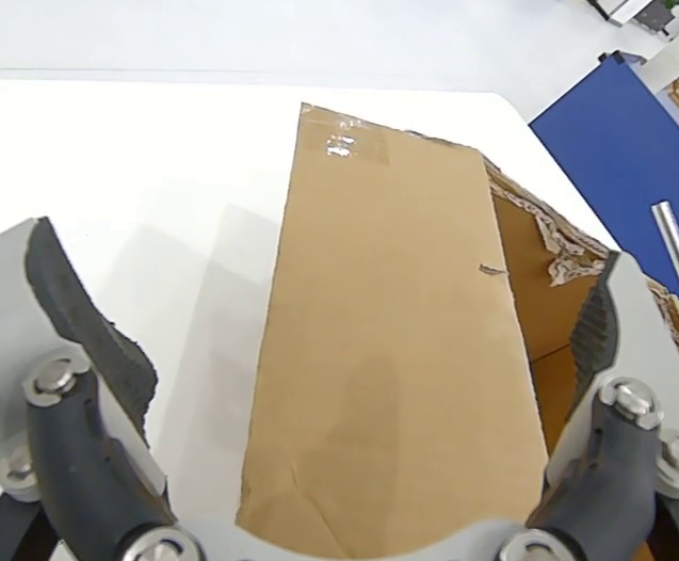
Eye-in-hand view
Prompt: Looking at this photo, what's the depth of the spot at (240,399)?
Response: 32.1 cm.

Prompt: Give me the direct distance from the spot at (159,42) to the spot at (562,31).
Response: 436.3 cm.

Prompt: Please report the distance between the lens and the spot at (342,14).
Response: 219.6 cm.

